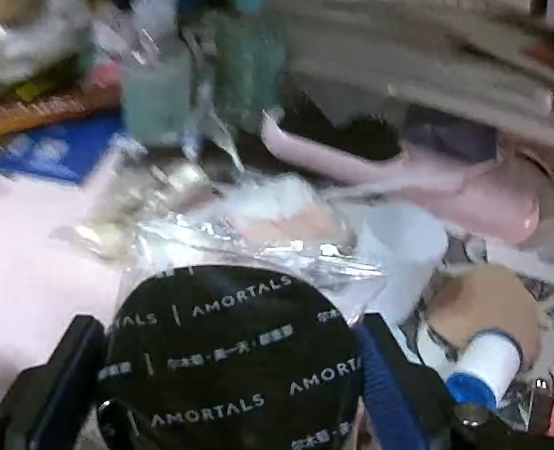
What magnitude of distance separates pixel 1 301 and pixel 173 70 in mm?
178

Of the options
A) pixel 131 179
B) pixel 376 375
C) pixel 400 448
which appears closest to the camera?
pixel 400 448

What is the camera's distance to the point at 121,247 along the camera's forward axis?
25.3cm

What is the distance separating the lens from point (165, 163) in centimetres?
31.0

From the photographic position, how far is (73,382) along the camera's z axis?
0.298ft

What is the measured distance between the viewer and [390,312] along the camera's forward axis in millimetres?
228

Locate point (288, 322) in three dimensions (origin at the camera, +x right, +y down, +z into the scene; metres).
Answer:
(0.003, 0.024, 0.115)

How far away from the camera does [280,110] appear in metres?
0.322

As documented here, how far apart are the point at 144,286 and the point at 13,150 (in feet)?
0.819

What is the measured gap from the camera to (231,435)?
0.323ft

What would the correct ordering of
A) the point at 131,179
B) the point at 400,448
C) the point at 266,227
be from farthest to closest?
1. the point at 131,179
2. the point at 266,227
3. the point at 400,448

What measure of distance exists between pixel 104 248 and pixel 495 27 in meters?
0.297

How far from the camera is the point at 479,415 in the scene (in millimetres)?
81

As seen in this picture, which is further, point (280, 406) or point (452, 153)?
point (452, 153)

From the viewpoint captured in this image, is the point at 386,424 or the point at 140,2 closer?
the point at 386,424

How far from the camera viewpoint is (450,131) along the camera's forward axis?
313 millimetres

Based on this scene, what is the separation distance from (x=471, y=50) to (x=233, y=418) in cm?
28.4

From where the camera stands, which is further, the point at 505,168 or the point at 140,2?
the point at 505,168

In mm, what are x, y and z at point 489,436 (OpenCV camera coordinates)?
(39, 39, 74)

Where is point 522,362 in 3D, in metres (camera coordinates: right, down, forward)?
(0.130, 0.072, 0.216)

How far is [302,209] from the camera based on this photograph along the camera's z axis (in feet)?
0.864

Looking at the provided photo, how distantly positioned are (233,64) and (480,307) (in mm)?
235

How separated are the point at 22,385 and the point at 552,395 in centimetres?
24.1
